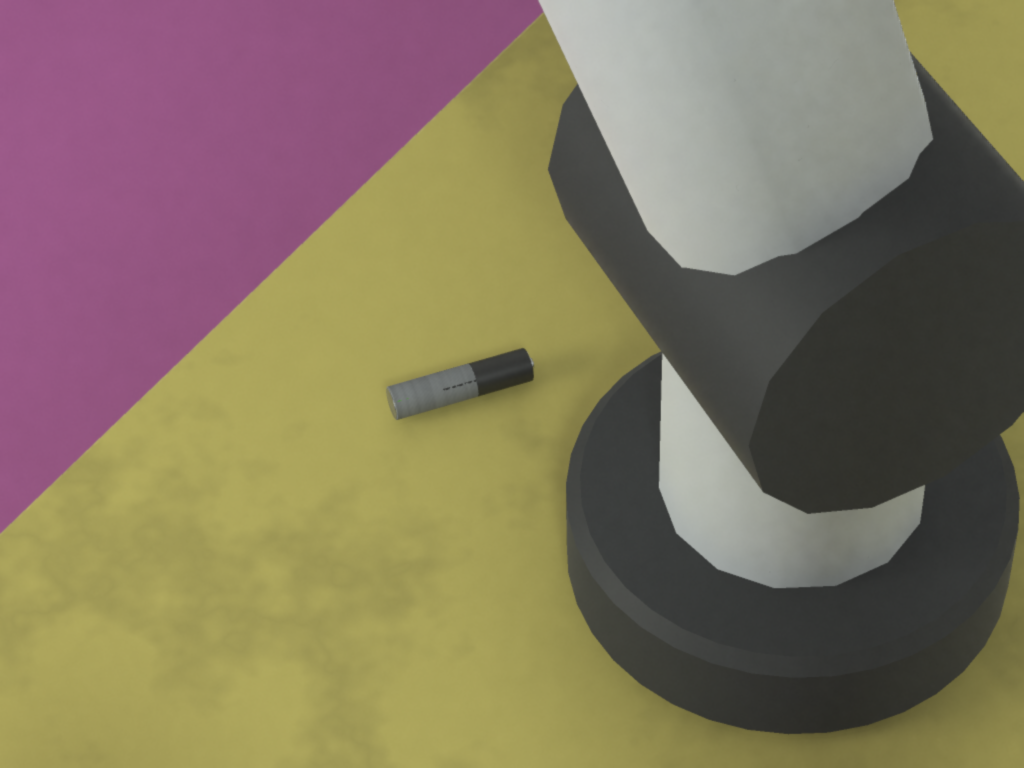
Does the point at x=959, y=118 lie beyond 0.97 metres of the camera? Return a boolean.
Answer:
False
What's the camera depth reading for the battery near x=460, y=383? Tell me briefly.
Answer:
0.881 metres.
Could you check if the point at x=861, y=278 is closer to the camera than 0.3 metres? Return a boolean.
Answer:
False
